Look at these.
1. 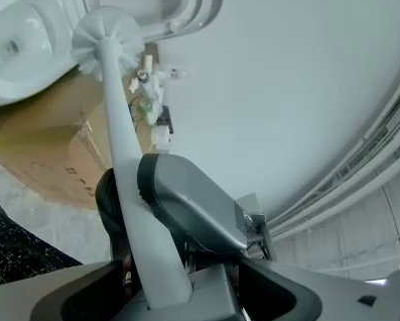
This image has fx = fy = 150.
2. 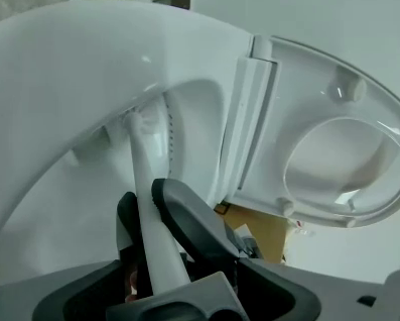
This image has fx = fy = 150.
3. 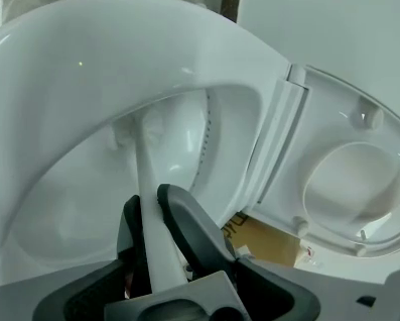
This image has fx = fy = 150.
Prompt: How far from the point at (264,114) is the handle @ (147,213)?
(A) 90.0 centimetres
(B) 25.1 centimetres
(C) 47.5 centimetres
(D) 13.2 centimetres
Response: (B)

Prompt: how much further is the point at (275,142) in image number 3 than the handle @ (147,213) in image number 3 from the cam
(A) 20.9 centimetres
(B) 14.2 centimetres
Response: (A)

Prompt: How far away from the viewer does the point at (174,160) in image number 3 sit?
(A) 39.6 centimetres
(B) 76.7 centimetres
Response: (A)

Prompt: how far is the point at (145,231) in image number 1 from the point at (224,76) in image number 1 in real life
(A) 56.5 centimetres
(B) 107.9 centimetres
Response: (B)

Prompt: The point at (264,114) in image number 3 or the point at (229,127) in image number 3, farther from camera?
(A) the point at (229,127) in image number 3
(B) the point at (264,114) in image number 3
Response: (A)

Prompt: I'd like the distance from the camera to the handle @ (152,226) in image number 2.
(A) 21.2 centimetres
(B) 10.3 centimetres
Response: (B)

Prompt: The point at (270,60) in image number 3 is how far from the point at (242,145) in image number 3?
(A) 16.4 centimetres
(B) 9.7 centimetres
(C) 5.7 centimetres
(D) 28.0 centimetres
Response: (A)

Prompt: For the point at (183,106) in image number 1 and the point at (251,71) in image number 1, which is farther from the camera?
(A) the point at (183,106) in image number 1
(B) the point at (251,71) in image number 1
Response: (A)

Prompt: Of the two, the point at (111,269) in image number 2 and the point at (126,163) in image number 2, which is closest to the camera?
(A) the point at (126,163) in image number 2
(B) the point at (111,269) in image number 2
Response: (B)

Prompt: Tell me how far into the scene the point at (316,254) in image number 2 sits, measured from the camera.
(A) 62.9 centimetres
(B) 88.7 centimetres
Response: (A)

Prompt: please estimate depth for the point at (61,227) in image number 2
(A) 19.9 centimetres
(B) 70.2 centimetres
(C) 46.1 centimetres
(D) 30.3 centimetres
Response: (A)

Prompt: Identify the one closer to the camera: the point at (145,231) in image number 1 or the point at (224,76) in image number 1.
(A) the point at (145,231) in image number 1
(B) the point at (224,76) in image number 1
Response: (A)

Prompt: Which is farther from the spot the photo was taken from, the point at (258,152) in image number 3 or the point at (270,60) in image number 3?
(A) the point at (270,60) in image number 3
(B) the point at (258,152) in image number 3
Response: (B)

